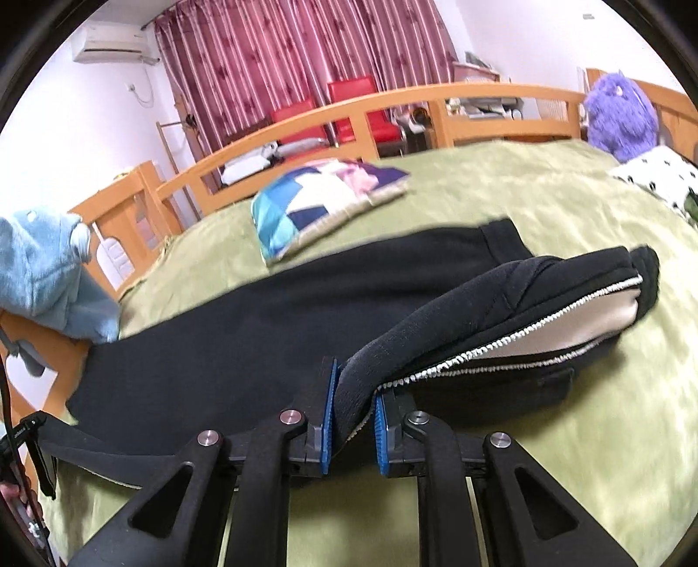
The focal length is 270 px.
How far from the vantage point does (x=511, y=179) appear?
0.530 m

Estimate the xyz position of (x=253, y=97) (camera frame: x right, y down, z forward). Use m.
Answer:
(-0.816, -1.618, 1.619)

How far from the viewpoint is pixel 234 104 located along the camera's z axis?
1.635 meters

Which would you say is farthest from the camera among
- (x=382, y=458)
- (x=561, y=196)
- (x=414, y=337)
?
(x=561, y=196)

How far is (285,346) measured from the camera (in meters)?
0.315

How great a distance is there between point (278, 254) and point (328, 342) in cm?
24.0

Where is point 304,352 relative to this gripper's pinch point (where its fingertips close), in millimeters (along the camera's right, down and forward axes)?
(-58, 26, 169)

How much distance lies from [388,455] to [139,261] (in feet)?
3.602

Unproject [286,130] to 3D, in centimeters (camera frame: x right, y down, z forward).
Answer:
(-22.5, -55.8, 75.3)

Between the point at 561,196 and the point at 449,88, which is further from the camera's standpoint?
the point at 449,88

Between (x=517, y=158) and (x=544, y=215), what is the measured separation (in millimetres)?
407

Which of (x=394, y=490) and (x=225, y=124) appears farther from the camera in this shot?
(x=225, y=124)

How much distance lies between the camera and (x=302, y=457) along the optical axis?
6.7cm

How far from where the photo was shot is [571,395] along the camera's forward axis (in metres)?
0.167

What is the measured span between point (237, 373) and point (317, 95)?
2.115 metres

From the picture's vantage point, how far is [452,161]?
688 millimetres

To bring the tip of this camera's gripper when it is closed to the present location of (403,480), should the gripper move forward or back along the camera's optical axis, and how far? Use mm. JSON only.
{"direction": "forward", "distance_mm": 38}

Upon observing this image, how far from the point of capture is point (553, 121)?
686 millimetres

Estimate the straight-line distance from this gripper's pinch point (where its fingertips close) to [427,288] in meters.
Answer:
0.193

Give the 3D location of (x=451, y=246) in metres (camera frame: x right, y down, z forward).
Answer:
(0.121, -0.063, 0.314)

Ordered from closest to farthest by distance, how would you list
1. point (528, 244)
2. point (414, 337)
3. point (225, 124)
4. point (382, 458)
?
1. point (382, 458)
2. point (414, 337)
3. point (528, 244)
4. point (225, 124)

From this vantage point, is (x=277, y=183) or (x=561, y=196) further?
(x=277, y=183)

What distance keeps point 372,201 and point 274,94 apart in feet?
6.241

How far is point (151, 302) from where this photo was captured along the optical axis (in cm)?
57.3

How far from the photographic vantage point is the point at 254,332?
0.352m

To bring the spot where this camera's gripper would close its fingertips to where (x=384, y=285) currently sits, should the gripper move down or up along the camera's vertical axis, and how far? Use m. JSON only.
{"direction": "up", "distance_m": 0.051}

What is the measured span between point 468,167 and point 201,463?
30.87 inches
